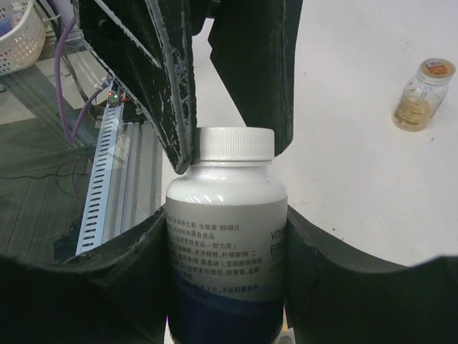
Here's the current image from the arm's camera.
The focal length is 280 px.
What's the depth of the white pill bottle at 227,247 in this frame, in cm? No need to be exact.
About 9 centimetres

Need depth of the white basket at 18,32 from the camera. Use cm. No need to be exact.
About 63 centimetres

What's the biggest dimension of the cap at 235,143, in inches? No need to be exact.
About 1 inch

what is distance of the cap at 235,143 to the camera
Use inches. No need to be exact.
About 4 inches

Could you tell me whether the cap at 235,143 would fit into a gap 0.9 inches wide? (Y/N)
Y

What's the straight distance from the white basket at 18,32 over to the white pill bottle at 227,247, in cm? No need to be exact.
About 80 centimetres

